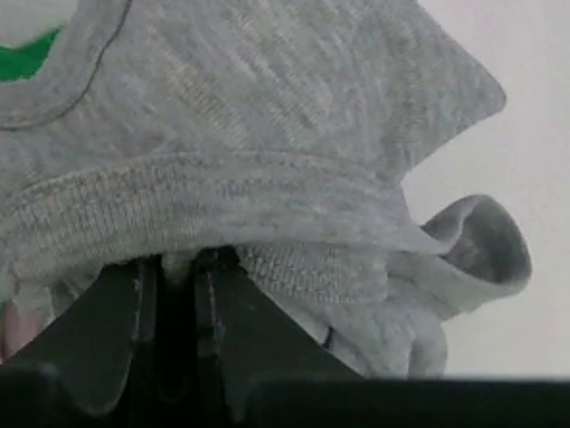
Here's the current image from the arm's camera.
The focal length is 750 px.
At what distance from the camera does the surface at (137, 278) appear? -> I'd say 0.109 m.
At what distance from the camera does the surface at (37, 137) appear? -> I'd say 0.121 m.
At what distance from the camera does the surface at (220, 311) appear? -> I'd say 0.099 m.
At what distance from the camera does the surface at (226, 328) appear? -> I'd say 0.093 m.
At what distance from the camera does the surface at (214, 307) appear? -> I'd say 0.097 m.
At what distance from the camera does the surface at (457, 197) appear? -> I'd say 0.564 m.
